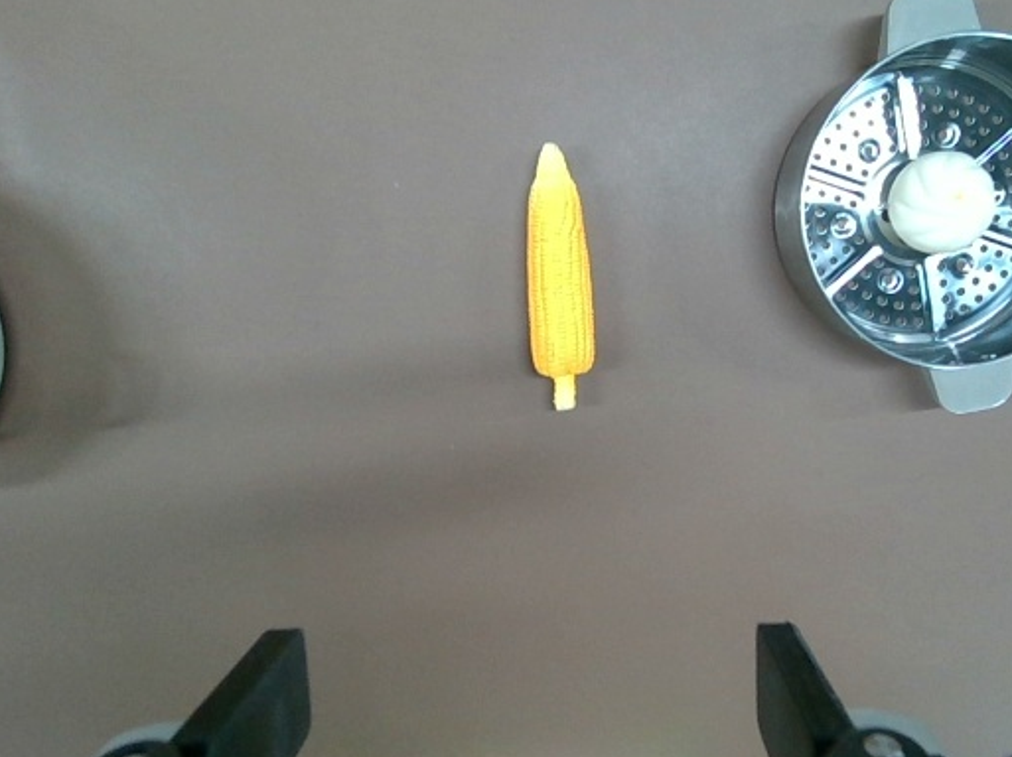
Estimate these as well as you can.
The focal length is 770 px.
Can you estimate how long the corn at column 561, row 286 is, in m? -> About 0.206m.
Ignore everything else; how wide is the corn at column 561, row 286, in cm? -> Around 4.7cm, I'd say.
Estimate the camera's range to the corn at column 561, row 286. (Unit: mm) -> It's roughly 576mm from the lens.
